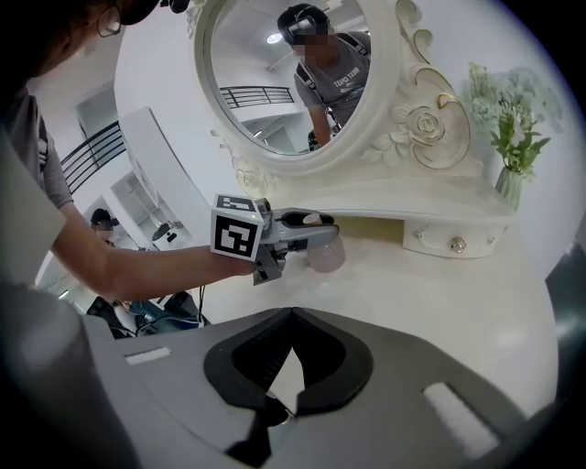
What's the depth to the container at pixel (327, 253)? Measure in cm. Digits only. 24.7
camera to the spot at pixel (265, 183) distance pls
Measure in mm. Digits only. 466
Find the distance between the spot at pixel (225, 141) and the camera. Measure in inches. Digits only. 15.8
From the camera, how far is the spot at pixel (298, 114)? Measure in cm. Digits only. 344.8
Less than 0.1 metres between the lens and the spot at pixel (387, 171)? no
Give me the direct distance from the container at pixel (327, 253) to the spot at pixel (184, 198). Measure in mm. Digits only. 1115
